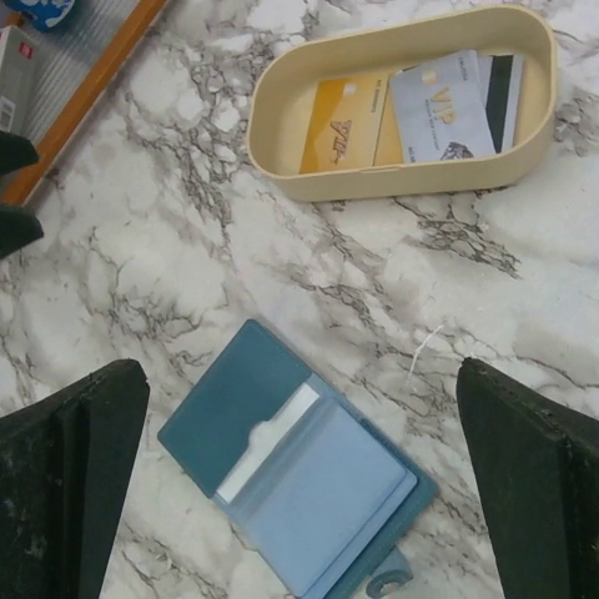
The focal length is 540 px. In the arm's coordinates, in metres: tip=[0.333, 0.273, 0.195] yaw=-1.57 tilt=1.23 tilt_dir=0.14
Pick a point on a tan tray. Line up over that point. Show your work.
Tan tray: at (499, 30)
Going straight down, the gripper lands at: (429, 432)
Error right in the picture ≈ 0.069 m
Error up in the picture ≈ 0.233 m
Picture right, in the arm's axes = (cos(yaw), sin(yaw)) = (cos(-1.57), sin(-1.57)) = (0.001, -1.000)
Picture up, in the arm's axes = (-sin(yaw), cos(yaw)) = (1.000, 0.001)
Move = error right × picture right + error up × picture up = 0.069 × (0.001, -1.000) + 0.233 × (1.000, 0.001) = (0.233, -0.069) m
Target = tip + move = (0.333, 0.273) + (0.233, -0.069) = (0.566, 0.204) m
Distance to move = √(0.233² + (-0.069)²) = 0.243 m
Lined up to begin with (within 0.02 m)? 0.243 ≥ 0.02, so no
